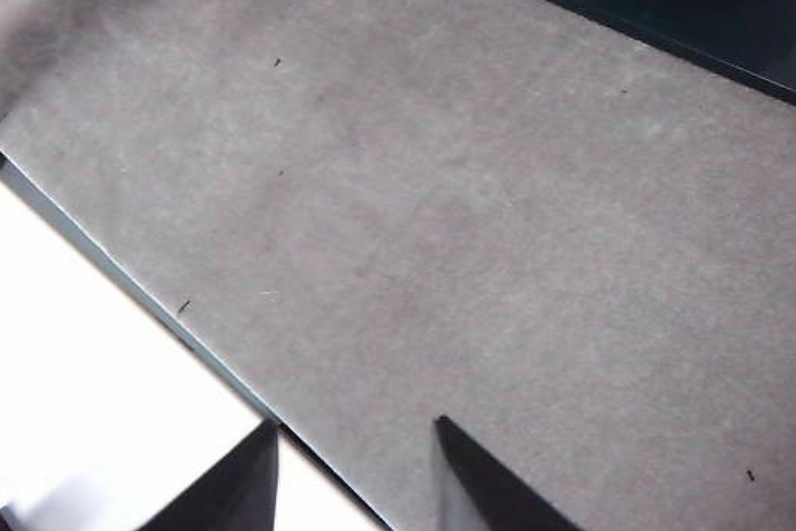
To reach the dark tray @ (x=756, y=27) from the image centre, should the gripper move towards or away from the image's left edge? Away from.
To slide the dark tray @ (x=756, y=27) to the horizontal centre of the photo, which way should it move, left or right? Left.
